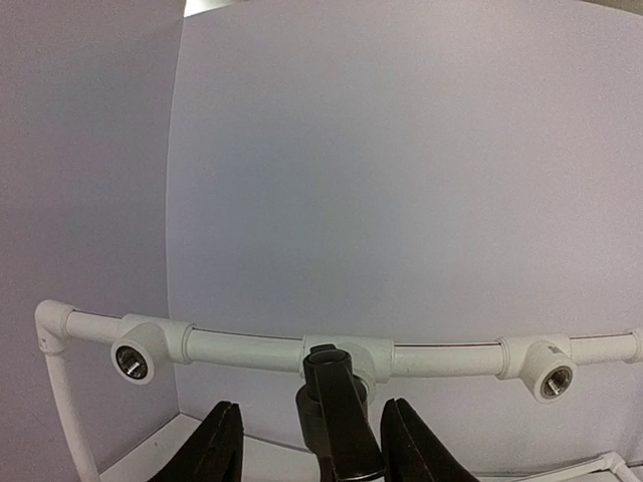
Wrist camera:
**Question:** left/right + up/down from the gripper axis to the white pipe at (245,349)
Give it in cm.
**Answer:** The alignment correction needed for the white pipe at (245,349) in the gripper's own frame is 5 centimetres to the left and 8 centimetres down.

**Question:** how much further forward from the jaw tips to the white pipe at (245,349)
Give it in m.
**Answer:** Along the tool axis, the white pipe at (245,349) sits beyond the tool tip by 0.12 metres.

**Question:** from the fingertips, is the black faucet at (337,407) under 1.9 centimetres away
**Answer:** Yes.

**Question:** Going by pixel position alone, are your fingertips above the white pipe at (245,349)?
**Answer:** No.

